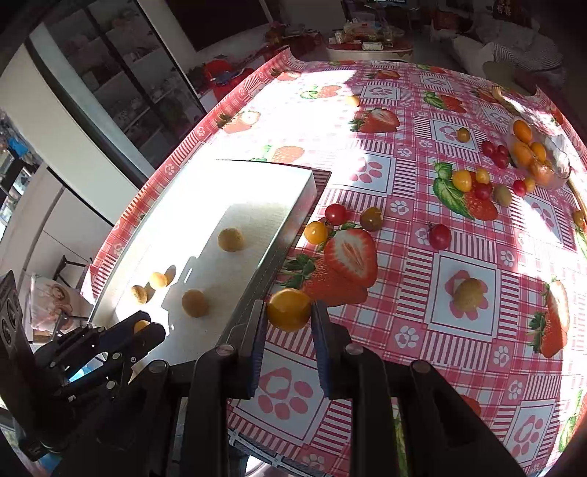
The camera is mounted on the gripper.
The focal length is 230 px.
the yellow tomato at (288, 309) z distance from camera - 117 millimeters.
the point at (356, 271) z distance from camera - 189 millimeters.
the point at (355, 173) z distance from camera - 241 millimeters.
the point at (374, 340) z distance from camera - 157 millimeters.
the point at (333, 209) z distance from camera - 204 millimeters.
the desk at (421, 257) z distance from camera - 175 millimeters.
closer to viewer the point at (205, 156) vs the point at (203, 375) - The point at (203, 375).
